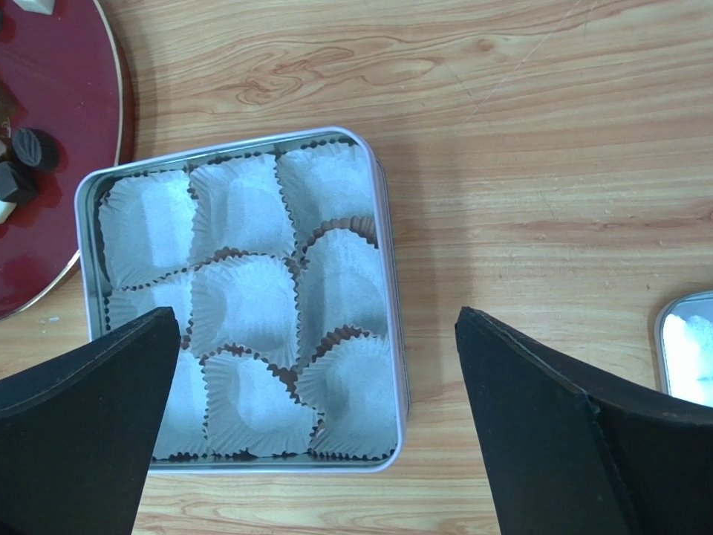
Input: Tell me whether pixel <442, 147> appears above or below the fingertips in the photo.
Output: Above.
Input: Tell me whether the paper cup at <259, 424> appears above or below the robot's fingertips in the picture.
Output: Below.
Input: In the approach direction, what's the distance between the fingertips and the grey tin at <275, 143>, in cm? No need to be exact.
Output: ~15 cm.
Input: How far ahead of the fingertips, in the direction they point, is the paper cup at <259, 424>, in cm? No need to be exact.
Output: ~3 cm.
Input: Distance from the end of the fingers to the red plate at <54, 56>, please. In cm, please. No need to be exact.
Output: ~33 cm.
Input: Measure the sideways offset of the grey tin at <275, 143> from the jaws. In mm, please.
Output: Left: 24 mm.
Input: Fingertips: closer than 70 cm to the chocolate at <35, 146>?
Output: Yep.
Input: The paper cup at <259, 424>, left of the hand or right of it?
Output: Left.
